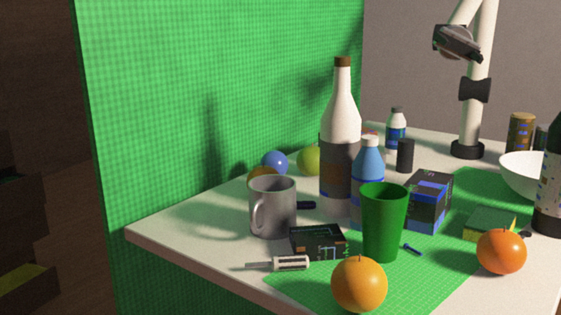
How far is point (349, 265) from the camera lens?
1.984 ft

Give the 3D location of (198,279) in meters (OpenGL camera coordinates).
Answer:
(-0.196, -0.294, -1.111)

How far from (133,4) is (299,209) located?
1.622 feet

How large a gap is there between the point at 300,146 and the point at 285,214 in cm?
57.0

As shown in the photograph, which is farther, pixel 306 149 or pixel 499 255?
pixel 306 149

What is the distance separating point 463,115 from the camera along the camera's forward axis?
118.1 cm

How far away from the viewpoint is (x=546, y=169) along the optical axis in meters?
0.789

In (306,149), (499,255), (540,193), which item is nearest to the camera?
(499,255)

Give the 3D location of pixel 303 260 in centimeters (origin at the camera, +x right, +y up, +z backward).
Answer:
(3.6, -15.8, -70.7)

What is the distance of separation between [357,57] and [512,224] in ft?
2.805

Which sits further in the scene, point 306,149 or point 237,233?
point 306,149

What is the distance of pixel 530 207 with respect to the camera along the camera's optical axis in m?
0.918

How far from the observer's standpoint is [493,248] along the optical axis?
0.676m

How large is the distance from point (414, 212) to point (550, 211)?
0.744ft

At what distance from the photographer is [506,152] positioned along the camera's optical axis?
1.116 m

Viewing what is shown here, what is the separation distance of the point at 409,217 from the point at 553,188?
24.1 cm

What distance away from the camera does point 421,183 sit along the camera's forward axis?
2.784 ft

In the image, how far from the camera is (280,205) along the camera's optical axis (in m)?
0.790

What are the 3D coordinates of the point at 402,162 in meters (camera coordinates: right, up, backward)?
(0.288, -0.013, -1.095)

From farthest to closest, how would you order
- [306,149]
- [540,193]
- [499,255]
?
[306,149] > [540,193] > [499,255]

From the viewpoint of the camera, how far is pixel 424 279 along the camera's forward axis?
691mm

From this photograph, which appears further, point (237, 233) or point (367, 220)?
point (237, 233)

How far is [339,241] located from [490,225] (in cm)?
26.8
